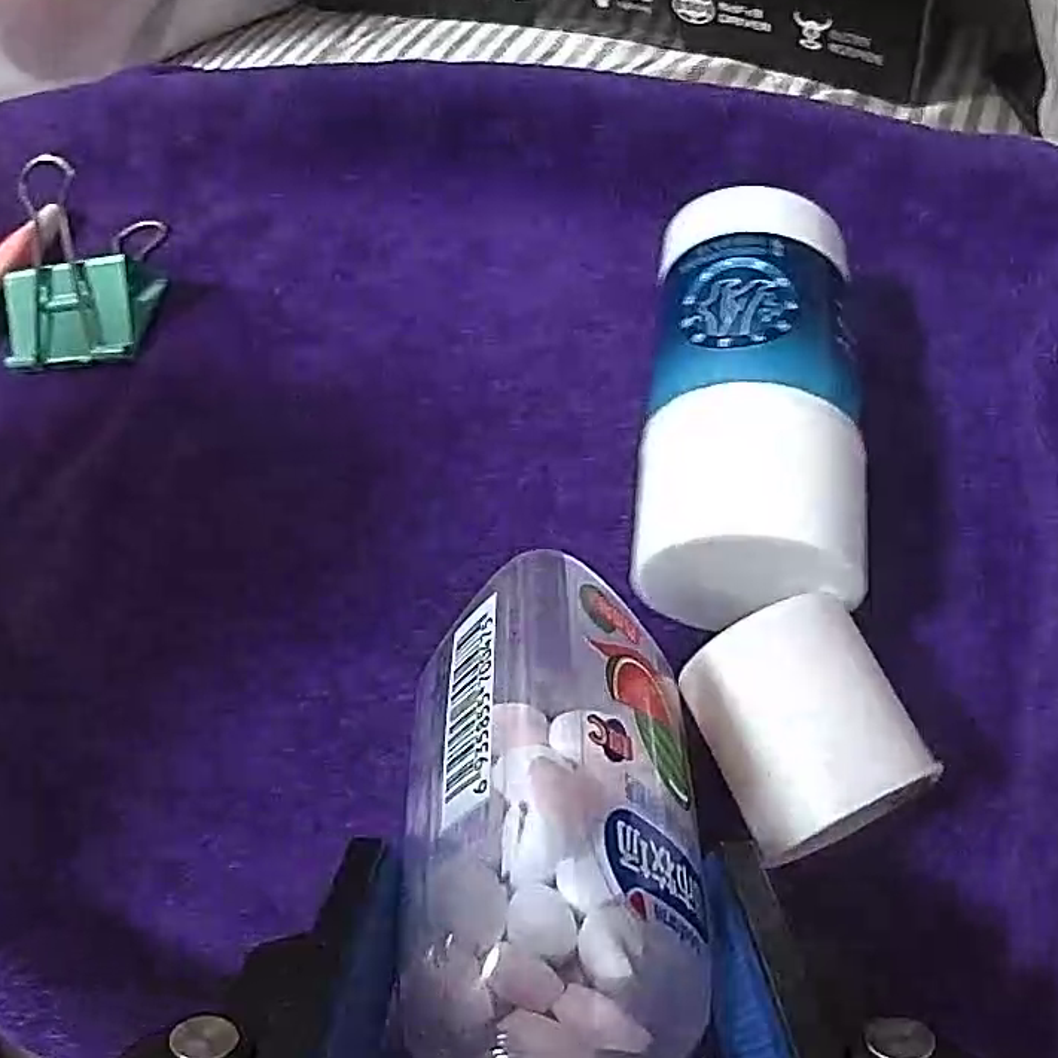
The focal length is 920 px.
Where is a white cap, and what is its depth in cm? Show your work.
Location: (810, 729)
Opposite edges: (718, 770), (885, 677)
Apparent size = sqrt((885 - 718)^2 + (770 - 677)^2) = 191 px
Physical size ≈ 2.6 cm
Depth = focal length * physical size / apparent size = 920 * 2.6 / 191 = 12.5 cm
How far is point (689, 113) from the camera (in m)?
0.165
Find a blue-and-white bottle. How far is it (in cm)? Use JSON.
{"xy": [758, 409], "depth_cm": 12.8}
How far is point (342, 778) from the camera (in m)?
0.151
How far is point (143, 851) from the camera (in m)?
0.150
